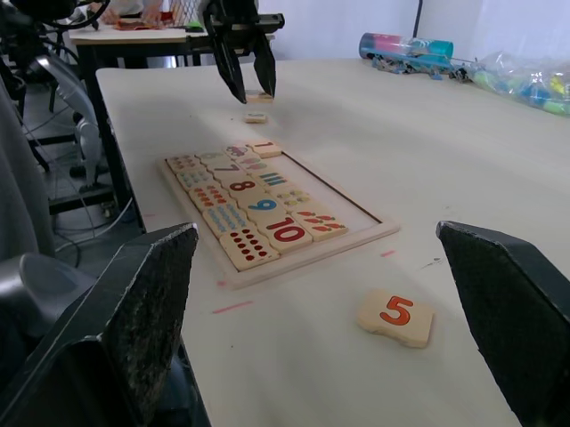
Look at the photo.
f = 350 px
Input: Let me check the distance from the tile located at <398, 318> to the puzzle board located at <361, 227>.
[A] 9 cm [B] 4 cm
Output: A
Input: To grasp the tile located at <398, 318>, what opening width is needed?
[A] 4 cm [B] 5 cm [C] 2 cm
Output: A
Input: Tell me the distance between the camera and the tile located at <398, 318>.
[A] 84 cm [B] 18 cm [C] 39 cm [D] 8 cm
Output: B
